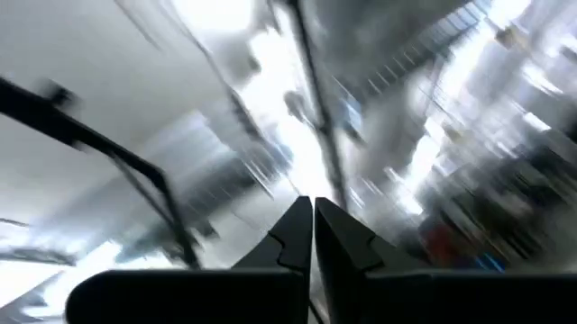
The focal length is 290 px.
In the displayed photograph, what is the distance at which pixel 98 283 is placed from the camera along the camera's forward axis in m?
0.034

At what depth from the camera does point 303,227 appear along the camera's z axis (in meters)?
0.081

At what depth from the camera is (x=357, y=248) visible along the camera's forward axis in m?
0.069

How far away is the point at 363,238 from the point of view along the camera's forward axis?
0.239 feet

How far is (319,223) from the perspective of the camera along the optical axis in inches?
3.72

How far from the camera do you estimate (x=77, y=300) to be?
34mm

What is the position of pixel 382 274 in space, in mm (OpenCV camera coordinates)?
(18, 21, 55)

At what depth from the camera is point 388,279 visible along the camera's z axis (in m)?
0.052

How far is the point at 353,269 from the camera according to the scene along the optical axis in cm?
6.5

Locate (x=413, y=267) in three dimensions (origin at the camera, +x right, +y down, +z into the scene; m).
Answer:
(0.026, 0.021, 0.059)

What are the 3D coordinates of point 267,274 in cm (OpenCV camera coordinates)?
(-0.2, 1.3, 3.4)

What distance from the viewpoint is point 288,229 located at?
78 mm
